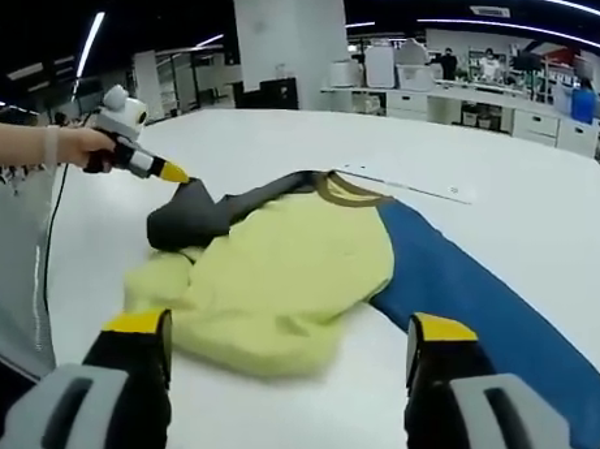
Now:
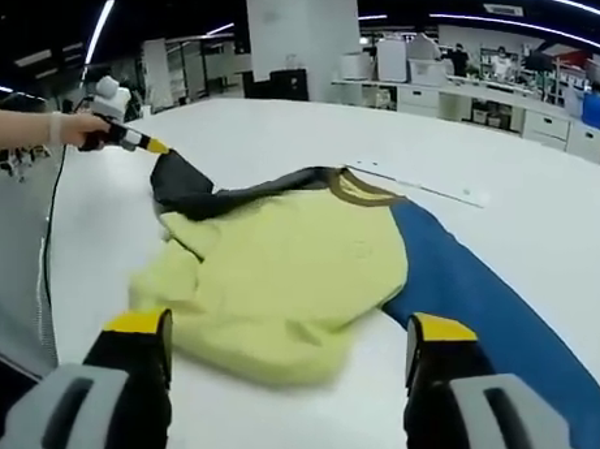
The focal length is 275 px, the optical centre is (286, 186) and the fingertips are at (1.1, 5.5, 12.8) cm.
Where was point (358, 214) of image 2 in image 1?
[345, 214]
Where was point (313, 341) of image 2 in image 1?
[301, 333]
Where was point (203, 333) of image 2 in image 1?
[194, 327]
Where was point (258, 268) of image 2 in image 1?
[248, 268]
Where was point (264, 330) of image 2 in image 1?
[253, 323]
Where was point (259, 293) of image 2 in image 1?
[249, 290]
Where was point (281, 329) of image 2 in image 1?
[271, 323]
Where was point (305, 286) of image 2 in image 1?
[294, 283]
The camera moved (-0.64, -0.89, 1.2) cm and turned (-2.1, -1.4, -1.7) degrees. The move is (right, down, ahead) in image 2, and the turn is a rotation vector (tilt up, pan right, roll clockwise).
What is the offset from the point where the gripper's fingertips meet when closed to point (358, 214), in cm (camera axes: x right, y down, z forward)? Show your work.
Match in image 1: (345, 214)
Lens distortion: small
Corrected for the turn = (345, 214) rotated by (2.1, 1.4, 1.7) degrees = (351, 206)
Disparity in y = 206 - 214 = -8 px, too small to triangulate
Depth by eye ~ 37.4 cm
Right of the camera ~ 10.1 cm
Down from the camera ~ 3.9 cm
From the fingertips = (right, down, depth) - fingertips = (10.1, 3.9, 37.4) - (1.1, 5.5, 12.8) = (9.0, -1.6, 24.6) cm
Between the fingers? no
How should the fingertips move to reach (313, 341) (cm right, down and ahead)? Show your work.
Match in image 1: (301, 333)
Lens distortion: too large to triangulate
Depth by eye ~ 18.1 cm
Right of the camera ~ 2.0 cm
Down from the camera ~ 11.6 cm
From the fingertips = (right, down, depth) - fingertips = (2.0, 11.6, 18.1) - (1.1, 5.5, 12.8) = (0.9, 6.1, 5.3) cm
Between the fingers? no
